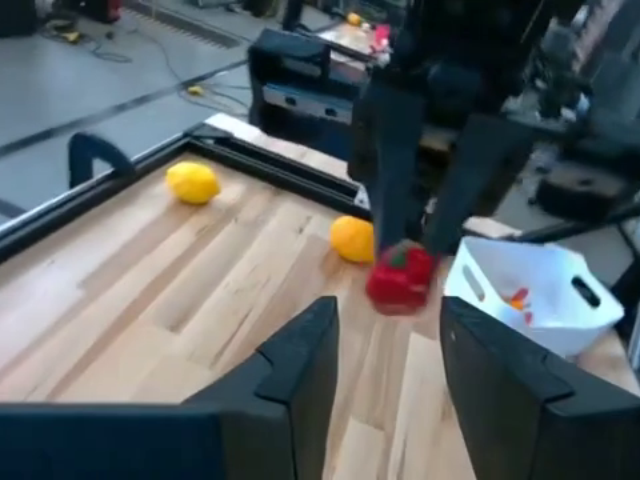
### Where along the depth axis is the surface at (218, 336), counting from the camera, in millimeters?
Approximately 431 millimeters

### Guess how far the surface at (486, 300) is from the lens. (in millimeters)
Approximately 485 millimeters

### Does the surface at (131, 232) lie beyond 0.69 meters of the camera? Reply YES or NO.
NO

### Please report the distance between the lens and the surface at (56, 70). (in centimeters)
Approximately 293.6 centimeters

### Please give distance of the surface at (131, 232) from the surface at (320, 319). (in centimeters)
Approximately 48.8 centimeters

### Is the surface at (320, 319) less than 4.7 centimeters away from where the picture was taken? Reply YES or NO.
NO

